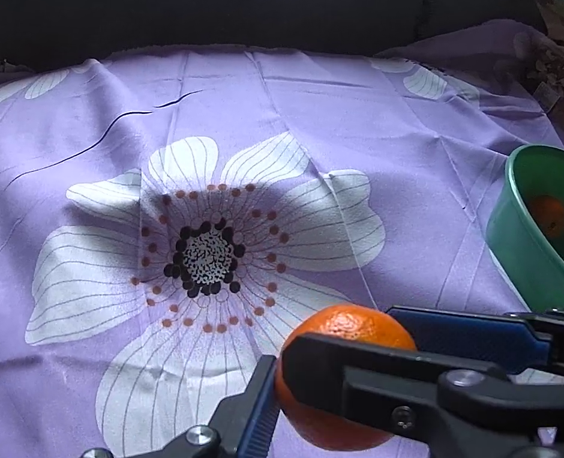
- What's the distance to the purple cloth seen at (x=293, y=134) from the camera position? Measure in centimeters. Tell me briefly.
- Somewhere near 31.5 centimeters.
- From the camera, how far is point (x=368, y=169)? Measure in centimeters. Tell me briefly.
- The depth is 26.2 centimeters.
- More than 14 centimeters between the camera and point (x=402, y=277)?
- Yes
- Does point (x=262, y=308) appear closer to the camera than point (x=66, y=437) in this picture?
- No
